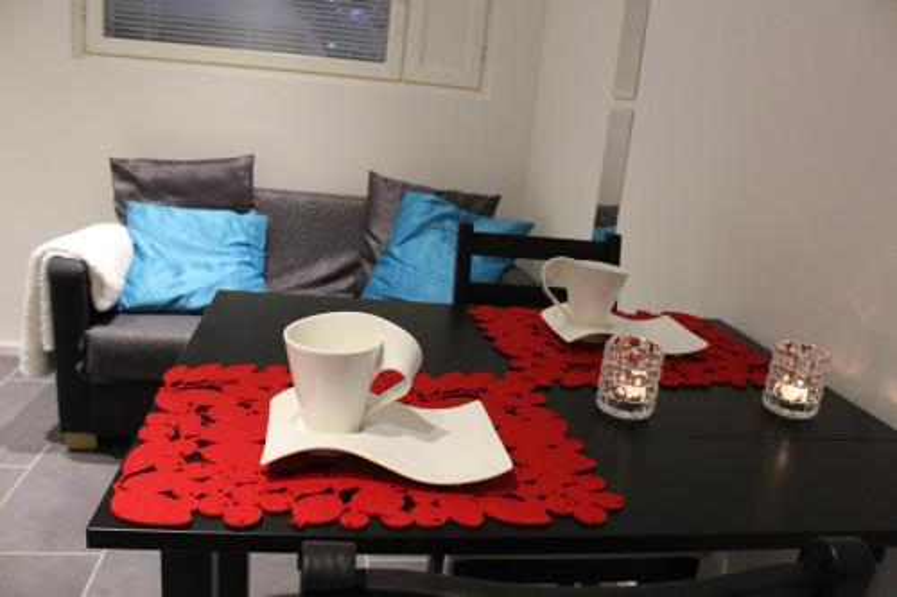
[request] In the real world, how long is the red felt placemat at pixel x=345, y=490?
[reply] 0.449 m
[request] What is the longest measurement of the white plate at pixel x=400, y=441?
[reply] 0.224 m
[request] More than 0.068 m wide: is that true of the white coffee cup at pixel x=347, y=366? (yes/no)
[reply] Yes
[request] Length of the straight line joining the white plate at pixel x=400, y=441 and the red felt placemat at pixel x=345, y=490?
[reply] 0.080 m
